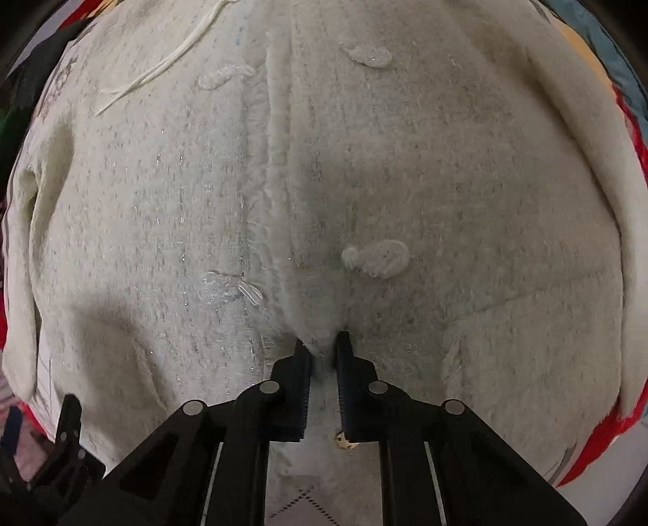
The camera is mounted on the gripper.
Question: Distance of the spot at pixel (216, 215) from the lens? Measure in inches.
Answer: The camera is 3.8 inches from the spot at pixel (216, 215).

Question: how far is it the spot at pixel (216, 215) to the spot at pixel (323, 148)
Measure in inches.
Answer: I'd say 2.1 inches.

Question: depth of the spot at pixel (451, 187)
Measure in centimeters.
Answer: The depth is 9.2 centimeters.

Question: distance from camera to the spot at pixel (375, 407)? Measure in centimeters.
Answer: Somewhere near 6.7 centimeters.

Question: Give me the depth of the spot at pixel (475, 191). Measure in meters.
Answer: The depth is 0.092 meters.

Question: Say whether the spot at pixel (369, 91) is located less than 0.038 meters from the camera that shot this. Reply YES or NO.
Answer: NO

